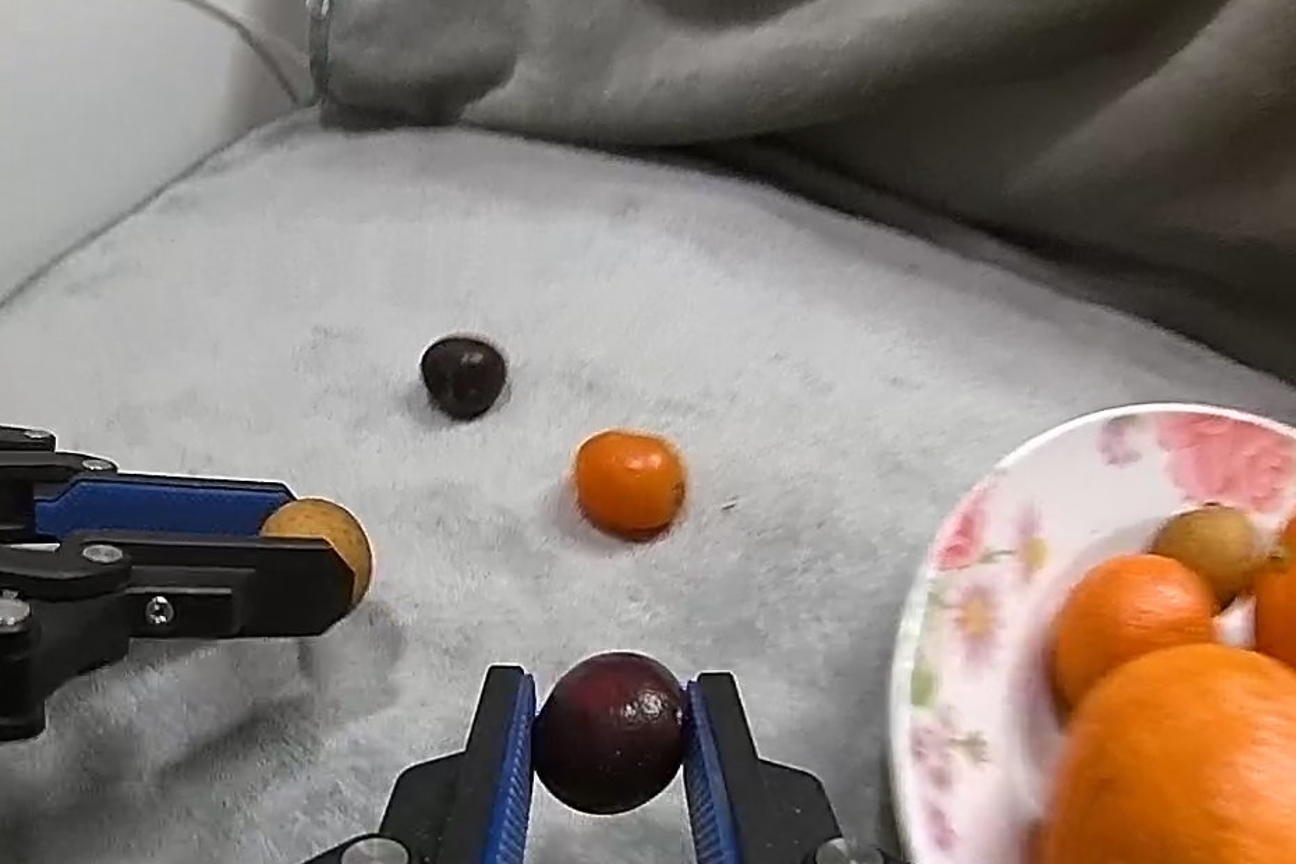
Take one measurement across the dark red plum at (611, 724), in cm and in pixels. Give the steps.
Actual size ≈ 2.4 cm
Edges: (611, 652), (611, 815)
Apparent size = 815 − 652 = 163 px
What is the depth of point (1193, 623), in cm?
13.3
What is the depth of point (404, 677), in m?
0.185
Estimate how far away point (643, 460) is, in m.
0.202
